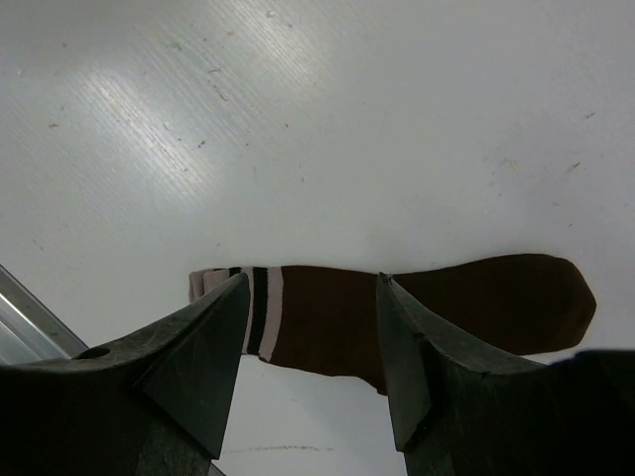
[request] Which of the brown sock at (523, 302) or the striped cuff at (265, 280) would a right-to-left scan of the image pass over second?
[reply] the striped cuff
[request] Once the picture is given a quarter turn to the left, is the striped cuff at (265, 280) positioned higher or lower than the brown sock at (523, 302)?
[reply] lower
